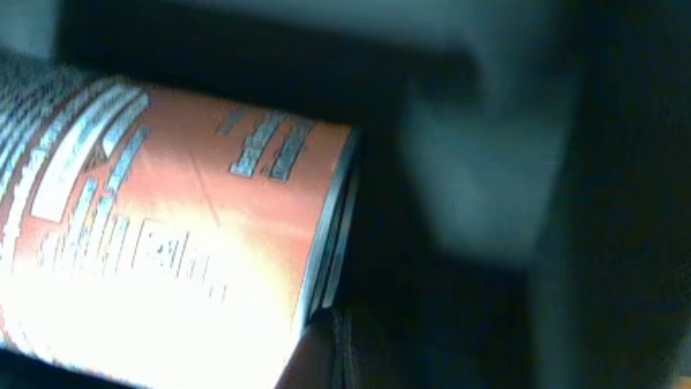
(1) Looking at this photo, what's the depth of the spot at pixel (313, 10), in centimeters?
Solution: approx. 13.8 cm
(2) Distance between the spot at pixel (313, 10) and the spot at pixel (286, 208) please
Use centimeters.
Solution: approx. 6.4 cm
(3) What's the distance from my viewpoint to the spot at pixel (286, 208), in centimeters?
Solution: approx. 10.0 cm
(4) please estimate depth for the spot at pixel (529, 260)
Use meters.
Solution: approx. 0.150 m
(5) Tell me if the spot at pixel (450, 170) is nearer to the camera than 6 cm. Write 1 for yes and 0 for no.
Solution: 0
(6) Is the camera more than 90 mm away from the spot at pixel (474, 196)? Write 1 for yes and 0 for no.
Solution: 1
